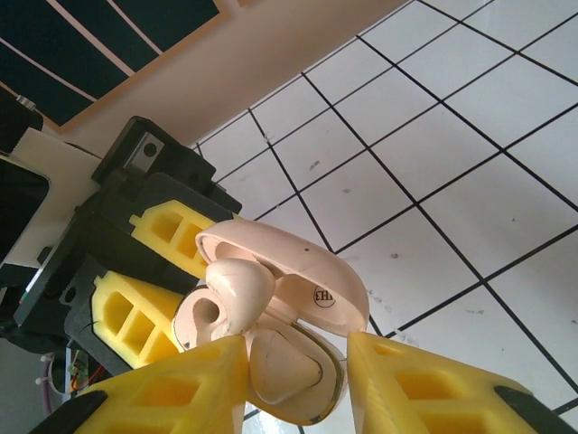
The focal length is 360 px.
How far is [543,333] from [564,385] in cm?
3.6

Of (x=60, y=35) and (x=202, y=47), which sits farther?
(x=202, y=47)

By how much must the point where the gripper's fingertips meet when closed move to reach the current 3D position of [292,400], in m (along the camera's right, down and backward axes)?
(-0.001, 0.015, -0.004)

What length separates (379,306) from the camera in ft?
1.084

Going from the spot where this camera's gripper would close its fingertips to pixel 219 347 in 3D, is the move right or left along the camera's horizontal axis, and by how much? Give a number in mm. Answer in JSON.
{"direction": "left", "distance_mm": 18}

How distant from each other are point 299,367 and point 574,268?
29.3cm

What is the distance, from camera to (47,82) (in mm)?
508

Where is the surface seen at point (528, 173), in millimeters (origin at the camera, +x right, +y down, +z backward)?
(228, -45, -335)

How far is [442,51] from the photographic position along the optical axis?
45.6 cm

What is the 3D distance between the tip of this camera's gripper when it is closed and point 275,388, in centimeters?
1.1

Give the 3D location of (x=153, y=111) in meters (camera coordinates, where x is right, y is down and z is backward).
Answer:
(-0.226, -0.181, -0.591)

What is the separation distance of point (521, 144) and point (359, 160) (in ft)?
0.538

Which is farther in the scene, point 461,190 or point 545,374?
point 461,190

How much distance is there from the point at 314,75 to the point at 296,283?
496mm

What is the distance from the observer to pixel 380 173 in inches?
15.87

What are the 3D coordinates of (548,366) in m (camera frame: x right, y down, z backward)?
(0.191, 0.107, -0.259)

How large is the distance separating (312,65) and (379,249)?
0.339 m

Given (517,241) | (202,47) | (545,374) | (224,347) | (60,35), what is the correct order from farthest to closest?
(202,47), (60,35), (517,241), (545,374), (224,347)

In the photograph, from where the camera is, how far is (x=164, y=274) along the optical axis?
6.13 inches

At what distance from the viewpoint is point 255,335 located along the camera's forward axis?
97 mm

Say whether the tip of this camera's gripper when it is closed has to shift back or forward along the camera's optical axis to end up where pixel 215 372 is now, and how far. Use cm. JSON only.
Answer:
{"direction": "back", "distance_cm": 2.3}

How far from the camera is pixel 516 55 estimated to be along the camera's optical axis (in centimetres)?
40.6

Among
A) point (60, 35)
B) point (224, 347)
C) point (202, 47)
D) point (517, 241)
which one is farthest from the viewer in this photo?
point (202, 47)

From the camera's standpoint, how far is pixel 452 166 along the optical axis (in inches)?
14.58

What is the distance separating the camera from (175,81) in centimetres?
57.2

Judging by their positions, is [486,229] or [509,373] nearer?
[509,373]

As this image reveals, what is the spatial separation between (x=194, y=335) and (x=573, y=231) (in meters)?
0.328
